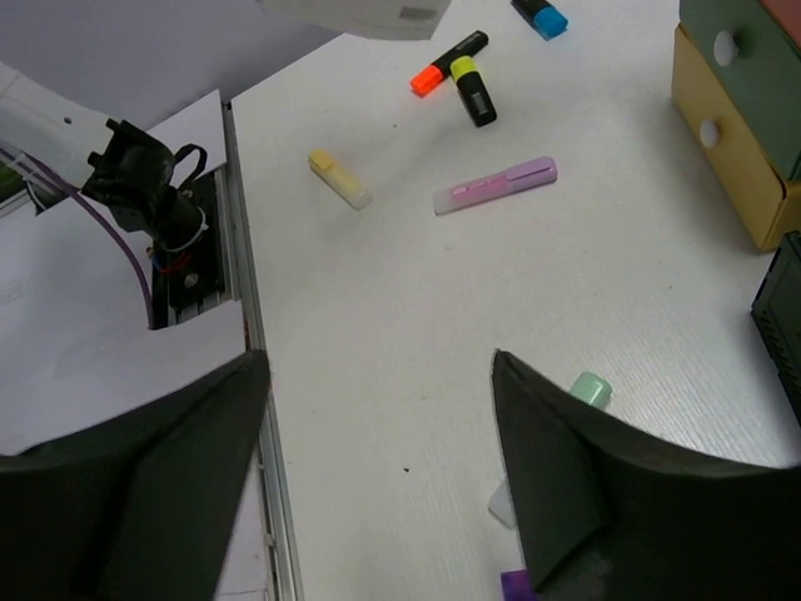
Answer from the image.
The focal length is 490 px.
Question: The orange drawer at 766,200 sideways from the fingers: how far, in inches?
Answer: 9.7in to the right

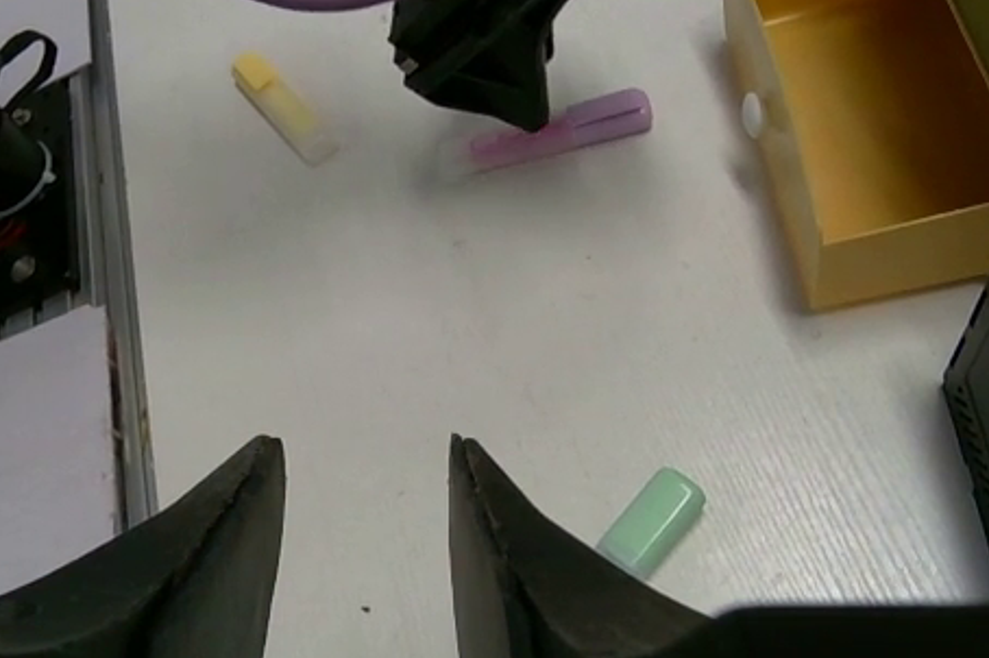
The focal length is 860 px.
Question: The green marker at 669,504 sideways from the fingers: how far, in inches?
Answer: 4.7in to the right

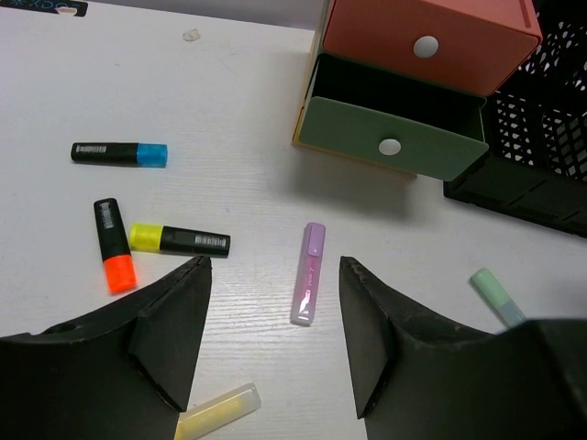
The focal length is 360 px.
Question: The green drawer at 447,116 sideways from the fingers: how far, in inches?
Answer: 7.4in to the right

